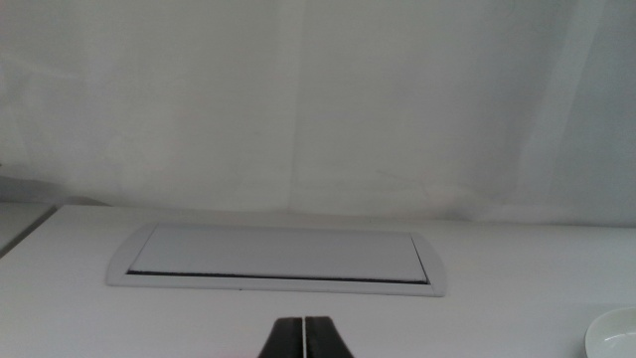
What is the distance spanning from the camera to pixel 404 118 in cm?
52.5

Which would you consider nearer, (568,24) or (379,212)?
(568,24)

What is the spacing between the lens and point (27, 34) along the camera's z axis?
1.582 ft

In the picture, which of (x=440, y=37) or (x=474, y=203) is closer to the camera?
(x=440, y=37)

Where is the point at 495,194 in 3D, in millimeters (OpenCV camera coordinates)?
(221, 17, 578)

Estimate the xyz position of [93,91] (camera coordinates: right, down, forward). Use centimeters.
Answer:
(-25.8, -10.1, 51.0)

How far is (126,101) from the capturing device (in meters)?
0.514

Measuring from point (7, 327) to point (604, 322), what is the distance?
1.617 ft

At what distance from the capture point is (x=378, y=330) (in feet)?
1.265

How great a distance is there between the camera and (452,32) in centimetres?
48.1

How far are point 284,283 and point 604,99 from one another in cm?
42.1

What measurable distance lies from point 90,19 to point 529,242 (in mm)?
552

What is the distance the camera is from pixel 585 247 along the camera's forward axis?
1.774ft

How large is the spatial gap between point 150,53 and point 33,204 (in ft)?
0.864

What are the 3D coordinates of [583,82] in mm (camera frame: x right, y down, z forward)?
(295, -112, 511)

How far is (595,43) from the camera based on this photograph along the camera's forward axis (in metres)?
0.490

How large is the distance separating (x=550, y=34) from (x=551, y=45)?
0.040 ft

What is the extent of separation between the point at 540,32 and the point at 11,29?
1.856 feet

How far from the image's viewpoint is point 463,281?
1.505 feet

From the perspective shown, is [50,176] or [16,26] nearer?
[16,26]

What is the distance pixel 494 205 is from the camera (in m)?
0.586
